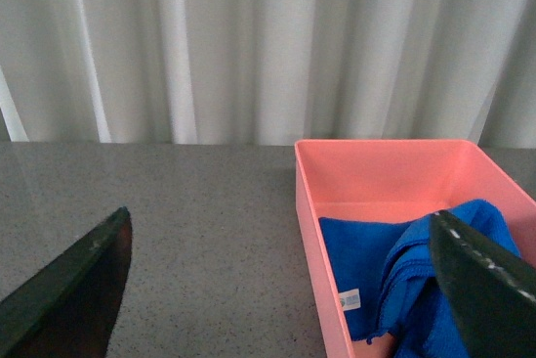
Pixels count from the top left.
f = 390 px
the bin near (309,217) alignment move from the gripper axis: right: 65 millimetres; down: 218 millimetres
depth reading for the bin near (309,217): 418 millimetres
